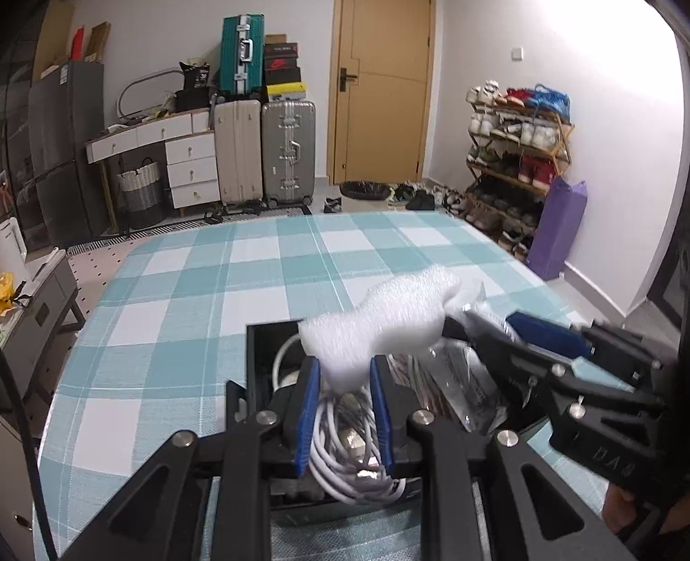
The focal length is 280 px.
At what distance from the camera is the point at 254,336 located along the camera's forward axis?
6.64 inches

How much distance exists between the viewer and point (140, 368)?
21.0 cm

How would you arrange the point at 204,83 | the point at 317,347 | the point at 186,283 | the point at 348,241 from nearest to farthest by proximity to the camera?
the point at 317,347 → the point at 186,283 → the point at 348,241 → the point at 204,83

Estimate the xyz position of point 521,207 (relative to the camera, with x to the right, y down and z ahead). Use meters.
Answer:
(1.002, -0.427, 1.330)

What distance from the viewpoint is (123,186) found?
53.96 inches

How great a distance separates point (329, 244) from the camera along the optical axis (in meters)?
0.439

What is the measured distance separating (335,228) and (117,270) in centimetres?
39.2

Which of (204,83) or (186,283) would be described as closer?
(186,283)

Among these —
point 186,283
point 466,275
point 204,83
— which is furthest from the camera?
point 204,83

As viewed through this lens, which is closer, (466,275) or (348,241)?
(466,275)

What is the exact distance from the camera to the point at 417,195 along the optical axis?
1883 mm

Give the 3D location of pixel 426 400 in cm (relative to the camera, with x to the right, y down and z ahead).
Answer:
(4.6, 6.7, 14.2)

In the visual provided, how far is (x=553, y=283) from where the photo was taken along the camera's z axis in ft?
4.009

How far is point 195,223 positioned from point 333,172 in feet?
4.091

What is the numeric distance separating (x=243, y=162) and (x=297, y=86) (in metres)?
0.623

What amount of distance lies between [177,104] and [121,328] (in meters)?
1.770

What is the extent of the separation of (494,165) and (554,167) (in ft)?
1.378

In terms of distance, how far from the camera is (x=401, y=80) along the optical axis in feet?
6.389

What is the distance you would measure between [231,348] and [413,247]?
322 millimetres

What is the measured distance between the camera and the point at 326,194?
208.5 centimetres

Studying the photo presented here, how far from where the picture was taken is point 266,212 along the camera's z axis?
5.740 ft

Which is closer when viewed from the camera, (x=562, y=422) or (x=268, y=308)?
(x=562, y=422)

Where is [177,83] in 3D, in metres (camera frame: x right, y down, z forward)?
(-1.193, -1.428, 1.354)
